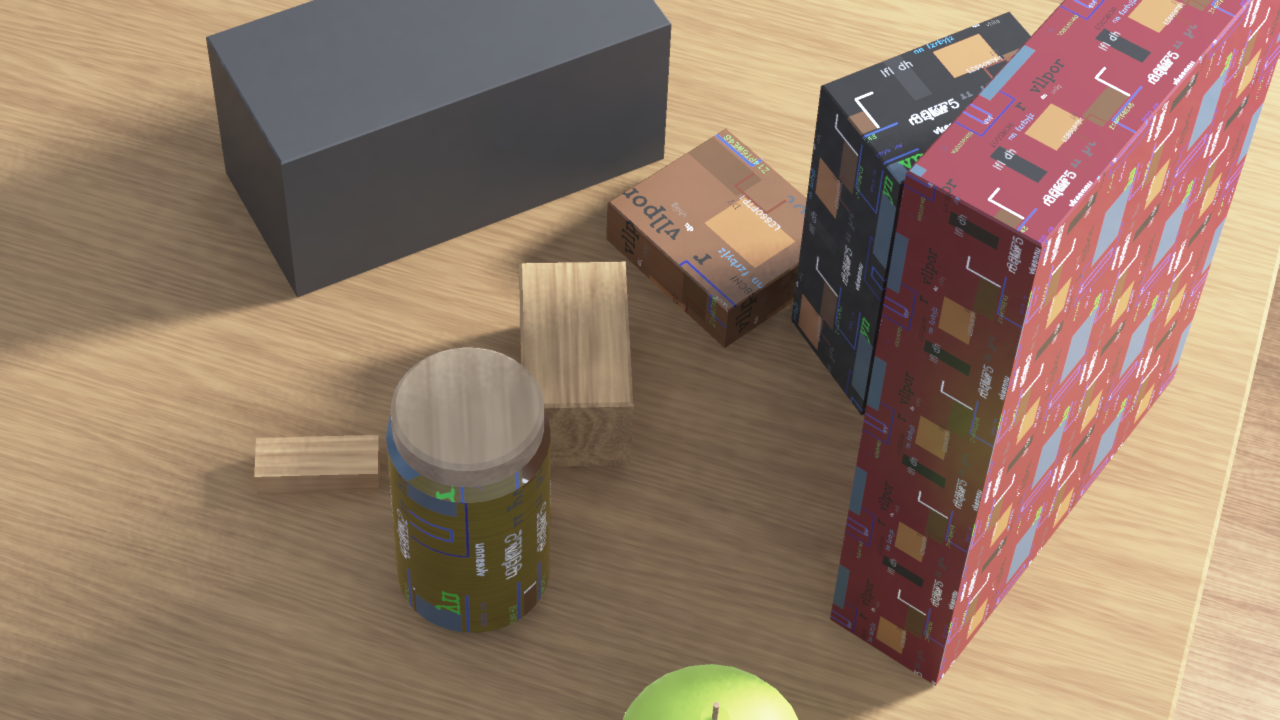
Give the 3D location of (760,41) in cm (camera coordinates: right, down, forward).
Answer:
(6.1, -16.2, 130.3)

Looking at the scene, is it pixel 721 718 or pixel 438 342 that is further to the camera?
pixel 438 342

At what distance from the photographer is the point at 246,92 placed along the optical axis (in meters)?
1.143

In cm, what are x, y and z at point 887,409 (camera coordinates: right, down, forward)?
(9.3, 1.9, 96.5)

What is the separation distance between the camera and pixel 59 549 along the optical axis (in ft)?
3.627

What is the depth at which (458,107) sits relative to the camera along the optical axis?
114.8 cm

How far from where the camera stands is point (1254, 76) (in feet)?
3.253

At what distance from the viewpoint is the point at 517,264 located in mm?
1210

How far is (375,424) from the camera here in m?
1.151

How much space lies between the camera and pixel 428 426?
99.9cm

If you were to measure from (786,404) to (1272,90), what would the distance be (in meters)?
0.324

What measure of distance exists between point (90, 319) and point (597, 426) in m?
0.249

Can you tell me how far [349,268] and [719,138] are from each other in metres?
0.187

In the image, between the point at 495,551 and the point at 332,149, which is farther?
the point at 332,149

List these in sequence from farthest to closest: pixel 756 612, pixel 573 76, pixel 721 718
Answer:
pixel 573 76 → pixel 756 612 → pixel 721 718

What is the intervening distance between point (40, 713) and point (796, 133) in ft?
1.523

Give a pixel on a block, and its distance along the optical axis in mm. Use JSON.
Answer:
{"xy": [580, 357], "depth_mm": 1118}

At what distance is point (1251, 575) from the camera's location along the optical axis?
6.379ft
